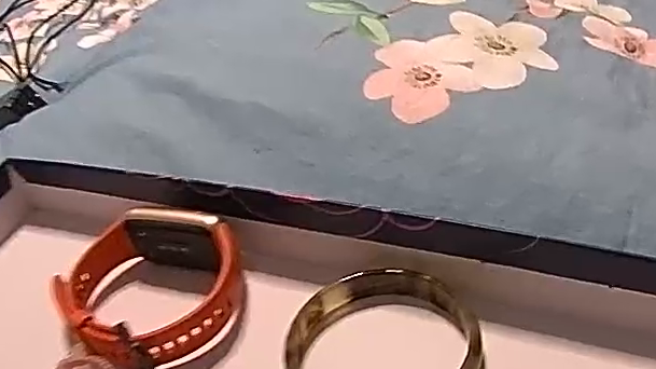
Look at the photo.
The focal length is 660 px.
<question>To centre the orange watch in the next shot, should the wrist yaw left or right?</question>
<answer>Left.</answer>
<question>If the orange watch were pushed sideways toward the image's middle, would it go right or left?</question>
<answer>Right.</answer>
